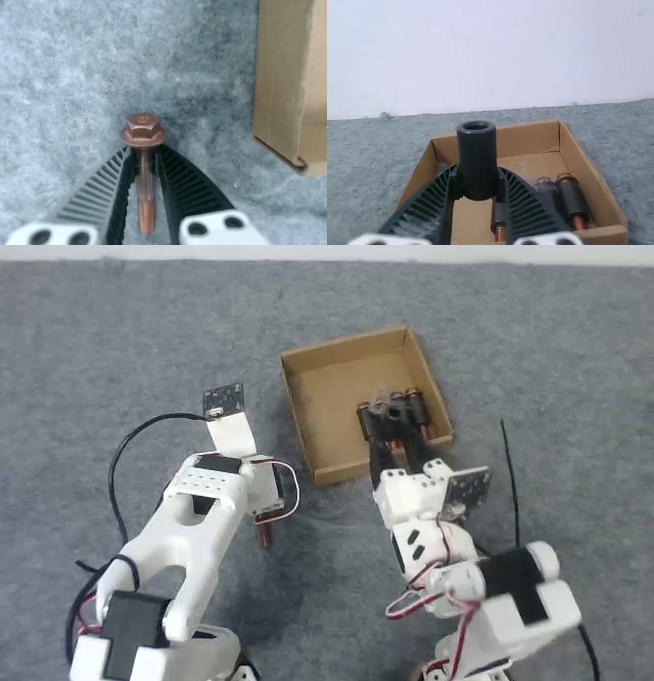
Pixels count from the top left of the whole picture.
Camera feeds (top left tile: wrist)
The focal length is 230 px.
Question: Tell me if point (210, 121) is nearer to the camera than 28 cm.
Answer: yes

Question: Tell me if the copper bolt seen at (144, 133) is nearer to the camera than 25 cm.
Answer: yes

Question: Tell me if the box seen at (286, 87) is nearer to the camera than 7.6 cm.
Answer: no

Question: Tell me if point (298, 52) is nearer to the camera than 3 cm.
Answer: no

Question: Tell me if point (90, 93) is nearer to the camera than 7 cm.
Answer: no

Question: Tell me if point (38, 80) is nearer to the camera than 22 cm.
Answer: yes

